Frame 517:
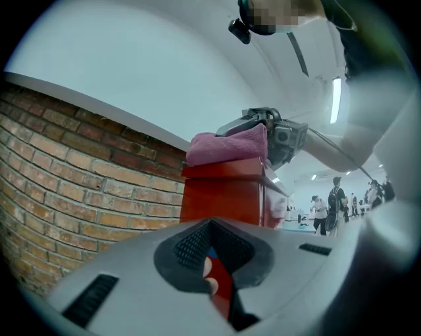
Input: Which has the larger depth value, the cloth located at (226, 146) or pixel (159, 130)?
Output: pixel (159, 130)
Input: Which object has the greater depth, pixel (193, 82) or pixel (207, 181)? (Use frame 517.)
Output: pixel (193, 82)
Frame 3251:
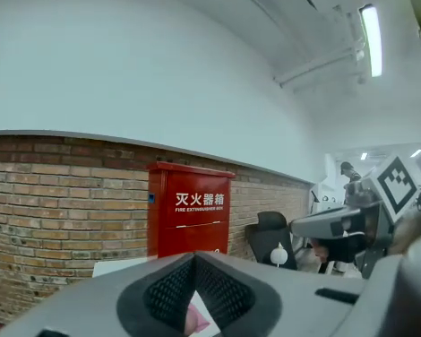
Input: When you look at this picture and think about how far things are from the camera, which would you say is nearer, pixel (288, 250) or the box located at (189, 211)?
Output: the box located at (189, 211)
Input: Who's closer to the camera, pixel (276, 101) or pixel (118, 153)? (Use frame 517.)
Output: pixel (118, 153)
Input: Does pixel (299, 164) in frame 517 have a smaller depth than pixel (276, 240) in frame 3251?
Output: no
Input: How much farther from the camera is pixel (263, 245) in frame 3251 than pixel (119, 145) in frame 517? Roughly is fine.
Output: 0.74m
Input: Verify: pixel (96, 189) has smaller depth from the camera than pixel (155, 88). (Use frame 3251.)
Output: yes
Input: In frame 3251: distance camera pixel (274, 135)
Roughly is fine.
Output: 1.51m
